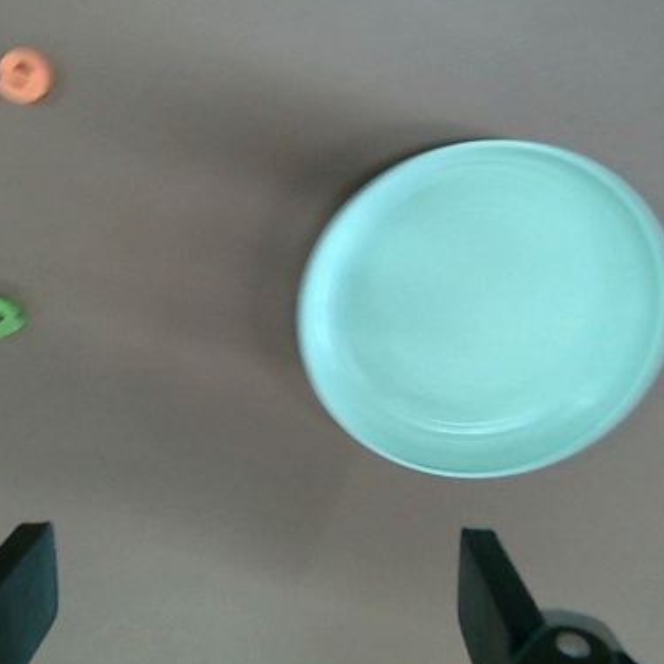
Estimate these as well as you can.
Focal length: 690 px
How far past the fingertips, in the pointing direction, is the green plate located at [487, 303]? It's 22.8 centimeters.
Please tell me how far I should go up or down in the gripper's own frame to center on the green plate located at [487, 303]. You'd move 2.8 centimeters up.
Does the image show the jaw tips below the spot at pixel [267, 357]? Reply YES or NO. YES.
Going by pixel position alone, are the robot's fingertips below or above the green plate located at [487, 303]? In the picture, the robot's fingertips are below the green plate located at [487, 303].
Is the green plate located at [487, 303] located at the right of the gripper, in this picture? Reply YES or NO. YES
